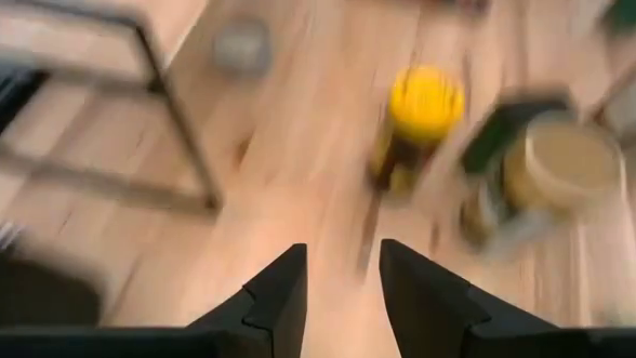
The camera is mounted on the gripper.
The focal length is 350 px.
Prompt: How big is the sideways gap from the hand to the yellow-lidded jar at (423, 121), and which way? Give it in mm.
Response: Right: 58 mm

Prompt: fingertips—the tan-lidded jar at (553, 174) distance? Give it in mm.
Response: ~159 mm

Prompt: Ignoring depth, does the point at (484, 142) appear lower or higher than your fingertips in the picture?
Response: Higher

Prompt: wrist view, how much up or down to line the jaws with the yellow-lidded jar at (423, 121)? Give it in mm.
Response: Up: 26 mm

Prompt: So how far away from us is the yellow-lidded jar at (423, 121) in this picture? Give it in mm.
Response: ~217 mm

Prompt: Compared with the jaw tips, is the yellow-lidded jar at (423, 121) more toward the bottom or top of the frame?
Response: Top

